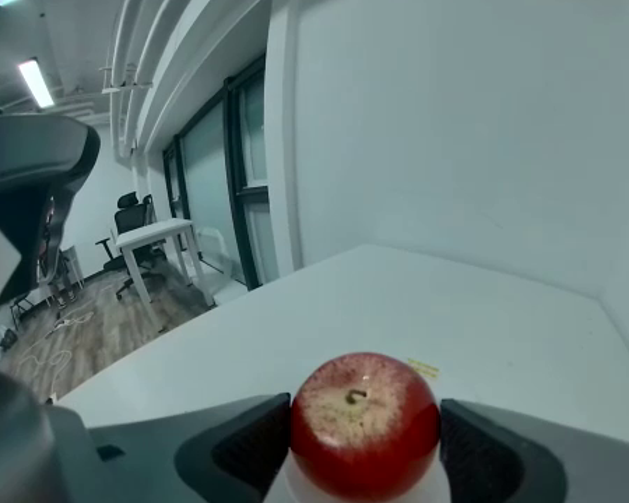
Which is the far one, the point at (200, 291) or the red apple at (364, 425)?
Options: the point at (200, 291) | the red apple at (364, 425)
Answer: the point at (200, 291)
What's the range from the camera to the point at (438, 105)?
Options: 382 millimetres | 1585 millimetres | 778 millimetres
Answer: 382 millimetres
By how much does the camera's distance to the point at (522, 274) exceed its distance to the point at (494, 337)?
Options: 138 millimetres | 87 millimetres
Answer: 138 millimetres
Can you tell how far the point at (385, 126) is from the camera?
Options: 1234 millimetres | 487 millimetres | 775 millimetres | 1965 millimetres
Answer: 487 millimetres
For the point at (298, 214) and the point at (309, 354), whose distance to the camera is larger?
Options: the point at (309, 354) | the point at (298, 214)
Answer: the point at (298, 214)
